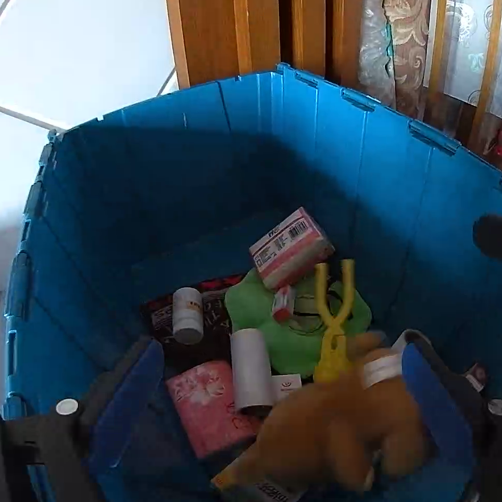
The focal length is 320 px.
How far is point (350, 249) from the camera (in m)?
0.476
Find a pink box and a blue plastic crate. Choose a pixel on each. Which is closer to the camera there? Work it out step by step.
Pink box: at (291, 247), depth ≈ 46.9 cm
Blue plastic crate: at (385, 171), depth ≈ 35.0 cm
Compare the depths: 35.0 < 46.9
Answer: blue plastic crate
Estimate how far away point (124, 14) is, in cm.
43.5
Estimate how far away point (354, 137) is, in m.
0.377
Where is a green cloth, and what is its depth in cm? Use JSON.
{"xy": [297, 322], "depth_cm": 42.9}
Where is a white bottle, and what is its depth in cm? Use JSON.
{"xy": [188, 311], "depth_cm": 44.3}
